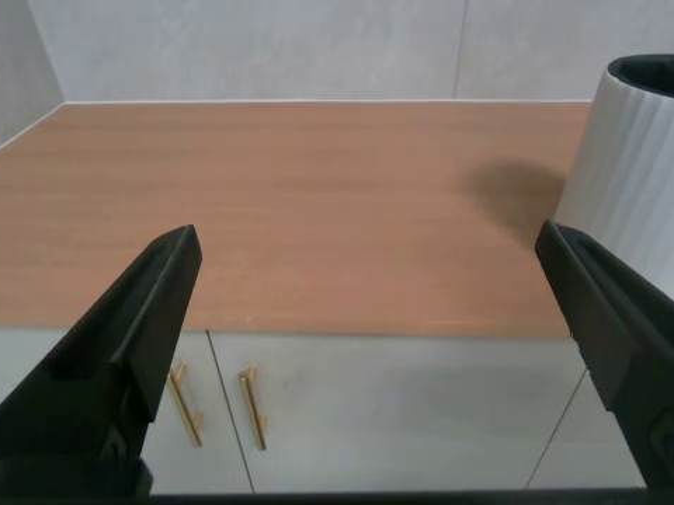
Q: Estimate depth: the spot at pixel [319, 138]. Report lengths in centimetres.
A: Its depth is about 75.0 centimetres.
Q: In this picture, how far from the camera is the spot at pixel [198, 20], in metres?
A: 0.804 metres, roughly.
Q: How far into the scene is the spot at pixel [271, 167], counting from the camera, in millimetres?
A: It's roughly 661 millimetres from the lens.
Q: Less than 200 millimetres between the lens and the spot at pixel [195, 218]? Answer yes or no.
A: no
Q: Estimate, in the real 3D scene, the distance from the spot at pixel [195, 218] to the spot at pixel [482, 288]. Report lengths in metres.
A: Close to 0.335 metres.
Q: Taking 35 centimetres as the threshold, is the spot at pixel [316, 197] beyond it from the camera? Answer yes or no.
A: yes
